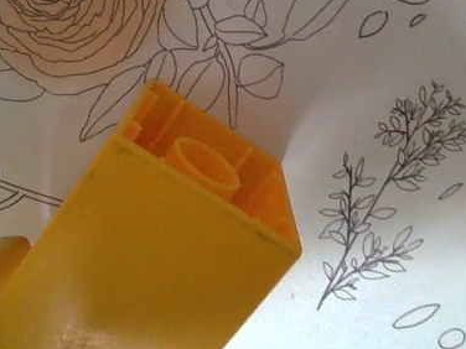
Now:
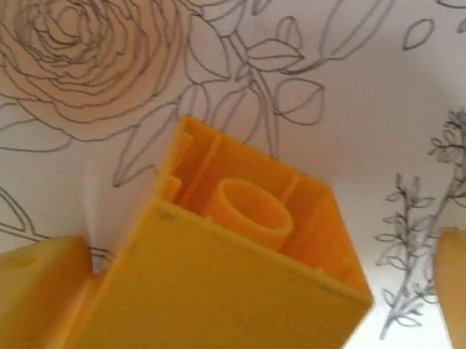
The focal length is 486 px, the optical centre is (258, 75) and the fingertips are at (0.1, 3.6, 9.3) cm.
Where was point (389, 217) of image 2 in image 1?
[334, 193]
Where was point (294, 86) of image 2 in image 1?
[256, 61]
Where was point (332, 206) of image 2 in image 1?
[280, 177]
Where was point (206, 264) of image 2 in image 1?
[159, 199]
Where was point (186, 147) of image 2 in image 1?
[150, 105]
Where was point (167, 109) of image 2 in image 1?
[137, 72]
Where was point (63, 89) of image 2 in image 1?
[41, 43]
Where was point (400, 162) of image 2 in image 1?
[348, 142]
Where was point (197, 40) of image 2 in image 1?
[171, 9]
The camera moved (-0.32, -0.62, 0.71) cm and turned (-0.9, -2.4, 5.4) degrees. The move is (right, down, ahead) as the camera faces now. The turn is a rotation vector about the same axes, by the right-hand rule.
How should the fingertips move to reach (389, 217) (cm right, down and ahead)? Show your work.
Same point in image 1: (334, 193)
Lens distortion: small
With the camera's turn undone = (334, 193) rotated by (0.9, 2.4, -5.4) degrees = (365, 177)
Shift in y = 177 - 217 = -40 px
Pixels from centre = 177 - 75 = 102 px
Depth = (focal length × move down - pixels from centre × move ahead) / shift = (486 × (-0.62) - 102 × 0.71) / (-40) = (-301.32 - 72.42) / (-40) = -373.74 / (-40) = 9.3 cm
Right of the camera = (x - centre x) × depth / focal length = (389 - 258) × 9.3 / 486 = 2.5 cm
Down from the camera = (y - centre y) × depth / focal length = (217 - 75) × 9.3 / 486 = 2.7 cm
Offset = (right, down, depth) - fingertips = (2.5, 2.7, 9.3) - (0.1, 3.6, 9.3) = (2.4, -0.9, 0.0) cm
Between the fingers? maybe
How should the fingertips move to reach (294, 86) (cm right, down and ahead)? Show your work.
Same point in image 1: (256, 61)
Lens distortion: small
With the camera's turn undone = (256, 61) rotated by (0.9, 2.4, -5.4) degrees = (275, 53)
Shift in y = 53 - 86 = -33 px
Pixels from centre = 53 - 75 = -22 px
Depth = (focal length × move down - pixels from centre × move ahead) / shift = (486 × (-0.62) - (-22) × 0.71) / (-33) = (-301.32 - (-15.62)) / (-33) = -285.7 / (-33) = 8.7 cm
Right of the camera = (x - centre x) × depth / focal length = (294 - 258) × 8.7 / 486 = 0.6 cm
Down from the camera = (y - centre y) × depth / focal length = (86 - 75) × 8.7 / 486 = 0.2 cm
Offset = (right, down, depth) - fingertips = (0.6, 0.2, 8.7) - (0.1, 3.6, 9.3) = (0.5, -3.4, -0.6) cm
Between the fingers? no
